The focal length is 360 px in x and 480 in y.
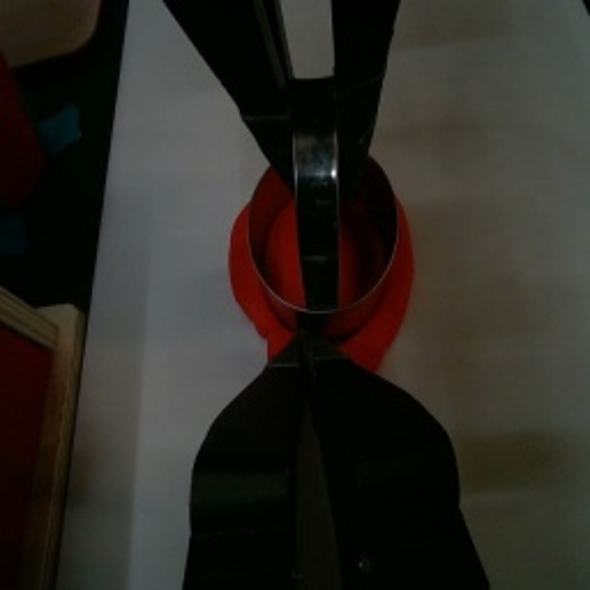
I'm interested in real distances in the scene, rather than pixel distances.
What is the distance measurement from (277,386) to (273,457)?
0.031 m

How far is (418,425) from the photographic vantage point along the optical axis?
0.257 feet

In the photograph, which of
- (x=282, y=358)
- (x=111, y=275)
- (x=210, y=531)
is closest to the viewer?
(x=210, y=531)

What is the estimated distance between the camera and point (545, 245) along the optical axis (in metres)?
0.164

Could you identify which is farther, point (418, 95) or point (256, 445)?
point (418, 95)

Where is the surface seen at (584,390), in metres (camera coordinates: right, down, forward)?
(0.117, 0.029, 0.144)

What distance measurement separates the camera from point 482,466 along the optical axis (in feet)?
0.458

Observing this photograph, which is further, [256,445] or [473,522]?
[473,522]

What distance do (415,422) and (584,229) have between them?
0.473ft

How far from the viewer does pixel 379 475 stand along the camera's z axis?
0.071 m

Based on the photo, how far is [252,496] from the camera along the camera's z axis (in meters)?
0.070

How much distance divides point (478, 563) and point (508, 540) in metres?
0.087

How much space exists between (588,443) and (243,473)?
14.2cm

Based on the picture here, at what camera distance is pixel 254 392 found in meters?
0.100

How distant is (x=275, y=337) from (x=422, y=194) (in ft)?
0.310

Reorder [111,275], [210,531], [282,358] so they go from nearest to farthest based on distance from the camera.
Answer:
[210,531] < [282,358] < [111,275]

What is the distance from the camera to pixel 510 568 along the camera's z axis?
129 mm

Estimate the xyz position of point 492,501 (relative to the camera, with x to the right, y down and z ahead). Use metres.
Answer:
(0.075, 0.059, 0.136)

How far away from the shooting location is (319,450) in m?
0.127

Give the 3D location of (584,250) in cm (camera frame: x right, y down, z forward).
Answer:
(13.1, -1.6, 16.2)

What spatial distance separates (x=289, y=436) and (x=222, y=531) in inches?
0.79

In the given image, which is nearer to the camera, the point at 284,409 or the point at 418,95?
the point at 284,409

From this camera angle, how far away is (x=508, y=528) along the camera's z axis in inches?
5.21
